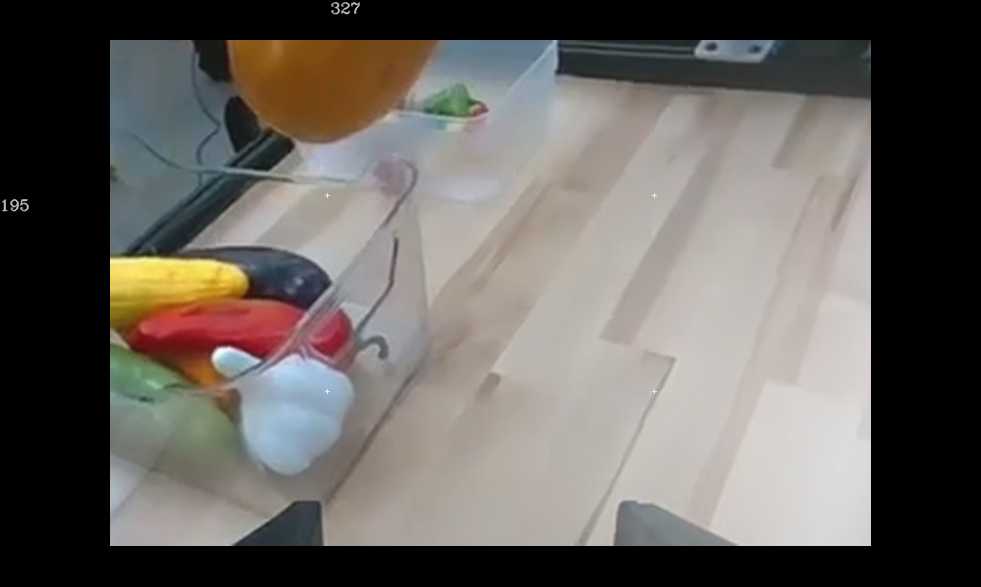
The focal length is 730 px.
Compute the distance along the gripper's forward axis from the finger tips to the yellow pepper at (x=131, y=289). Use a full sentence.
Measured along the approach axis, the fingertips are short of the yellow pepper at (x=131, y=289) by 12.0 in.
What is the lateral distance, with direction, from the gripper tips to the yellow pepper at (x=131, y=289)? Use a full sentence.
Measured left/right from the fingertips, the yellow pepper at (x=131, y=289) sits 6.4 in to the left.
